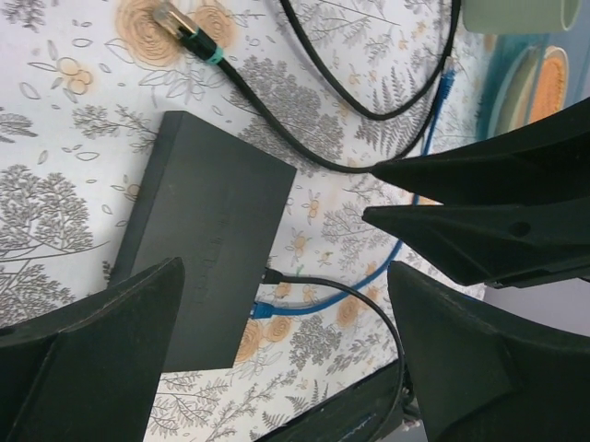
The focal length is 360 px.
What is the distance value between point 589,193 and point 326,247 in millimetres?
216

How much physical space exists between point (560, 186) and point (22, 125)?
0.276 m

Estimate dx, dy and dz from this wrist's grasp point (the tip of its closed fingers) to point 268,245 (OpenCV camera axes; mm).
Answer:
(-13, -2, 119)

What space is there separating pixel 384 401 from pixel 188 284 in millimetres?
429

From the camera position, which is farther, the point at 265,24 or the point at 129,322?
the point at 265,24

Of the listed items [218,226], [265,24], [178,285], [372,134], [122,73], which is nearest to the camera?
[178,285]

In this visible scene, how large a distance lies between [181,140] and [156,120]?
28mm

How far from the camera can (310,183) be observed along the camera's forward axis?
1.056ft

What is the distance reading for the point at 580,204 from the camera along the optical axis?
158mm

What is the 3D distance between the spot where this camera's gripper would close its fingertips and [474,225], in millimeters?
104

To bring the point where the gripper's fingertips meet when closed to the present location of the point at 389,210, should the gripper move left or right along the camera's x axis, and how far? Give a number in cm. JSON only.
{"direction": "right", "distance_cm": 5.9}

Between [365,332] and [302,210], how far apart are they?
21.0 cm

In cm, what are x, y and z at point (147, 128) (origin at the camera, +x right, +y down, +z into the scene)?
(-8.4, -5.8, 21.6)

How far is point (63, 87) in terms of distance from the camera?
18.2cm

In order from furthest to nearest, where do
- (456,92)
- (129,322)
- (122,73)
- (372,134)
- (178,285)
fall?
(456,92) → (372,134) → (122,73) → (178,285) → (129,322)

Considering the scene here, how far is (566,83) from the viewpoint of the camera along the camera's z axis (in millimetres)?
588

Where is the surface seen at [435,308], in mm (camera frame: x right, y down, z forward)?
(42, 24, 102)

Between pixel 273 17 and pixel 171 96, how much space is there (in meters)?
0.101

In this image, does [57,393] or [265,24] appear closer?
[57,393]

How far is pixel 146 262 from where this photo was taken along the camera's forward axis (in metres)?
0.206

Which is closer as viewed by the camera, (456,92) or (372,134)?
(372,134)

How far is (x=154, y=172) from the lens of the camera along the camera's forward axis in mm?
209

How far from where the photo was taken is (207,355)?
0.252 meters

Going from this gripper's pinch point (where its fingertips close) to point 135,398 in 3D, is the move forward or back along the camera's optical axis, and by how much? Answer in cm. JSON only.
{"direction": "back", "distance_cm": 4.5}

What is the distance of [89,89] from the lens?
0.191 metres

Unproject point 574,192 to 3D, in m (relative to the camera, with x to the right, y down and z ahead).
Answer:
(0.146, -0.016, 0.181)

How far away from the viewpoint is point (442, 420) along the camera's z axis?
0.098m
